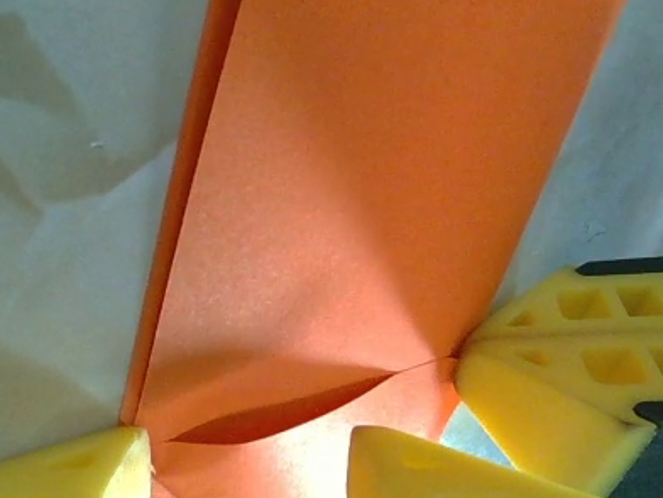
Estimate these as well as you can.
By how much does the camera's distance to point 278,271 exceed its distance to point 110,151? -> ~3.0 cm
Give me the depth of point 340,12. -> ~8.6 cm
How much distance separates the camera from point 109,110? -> ~6.6 cm
